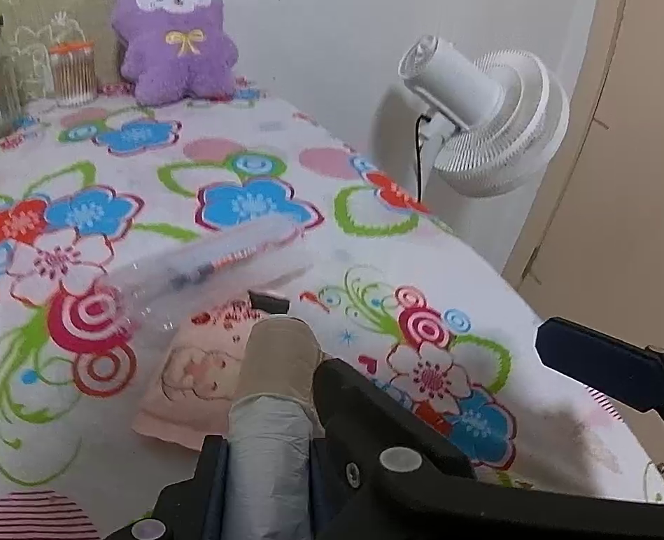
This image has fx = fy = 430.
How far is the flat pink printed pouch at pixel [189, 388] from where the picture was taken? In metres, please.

0.155 m

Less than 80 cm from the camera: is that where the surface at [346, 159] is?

yes

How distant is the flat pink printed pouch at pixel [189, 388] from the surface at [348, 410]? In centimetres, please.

8.6 cm

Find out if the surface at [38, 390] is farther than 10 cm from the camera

yes

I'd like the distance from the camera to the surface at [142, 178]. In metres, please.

0.294 m

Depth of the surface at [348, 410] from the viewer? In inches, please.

3.7 in

